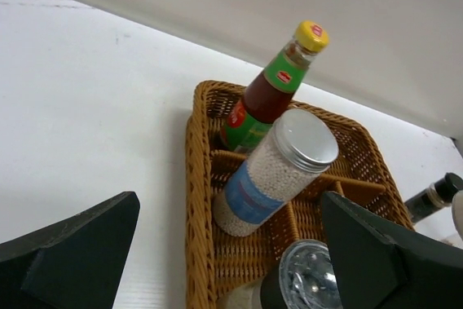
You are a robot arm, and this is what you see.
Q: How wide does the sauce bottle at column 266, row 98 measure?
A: My estimate is 4.3 cm.
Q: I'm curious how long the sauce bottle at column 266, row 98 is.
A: 17.4 cm.
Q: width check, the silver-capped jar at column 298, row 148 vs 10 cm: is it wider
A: no
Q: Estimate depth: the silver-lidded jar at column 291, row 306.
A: It's roughly 18.8 cm from the lens.
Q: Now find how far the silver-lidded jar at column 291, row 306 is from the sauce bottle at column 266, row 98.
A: I'd say 21.6 cm.
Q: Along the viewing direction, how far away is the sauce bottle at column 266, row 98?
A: Somewhere near 33.8 cm.
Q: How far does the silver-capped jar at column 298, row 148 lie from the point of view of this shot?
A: Depth: 24.8 cm.
